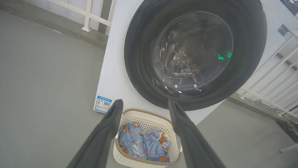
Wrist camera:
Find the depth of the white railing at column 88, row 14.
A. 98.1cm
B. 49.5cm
A
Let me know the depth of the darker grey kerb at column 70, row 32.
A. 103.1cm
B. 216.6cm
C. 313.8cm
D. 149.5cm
A
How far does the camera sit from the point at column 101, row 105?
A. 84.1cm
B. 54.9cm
B
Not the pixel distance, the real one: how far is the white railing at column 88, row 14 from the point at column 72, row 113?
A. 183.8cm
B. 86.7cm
B
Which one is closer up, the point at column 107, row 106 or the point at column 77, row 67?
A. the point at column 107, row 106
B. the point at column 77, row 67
A
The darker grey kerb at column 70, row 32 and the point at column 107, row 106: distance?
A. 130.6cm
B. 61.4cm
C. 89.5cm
C
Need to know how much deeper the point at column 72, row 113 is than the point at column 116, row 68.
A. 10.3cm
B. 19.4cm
A
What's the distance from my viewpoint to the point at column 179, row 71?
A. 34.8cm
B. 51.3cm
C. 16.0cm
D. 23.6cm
B
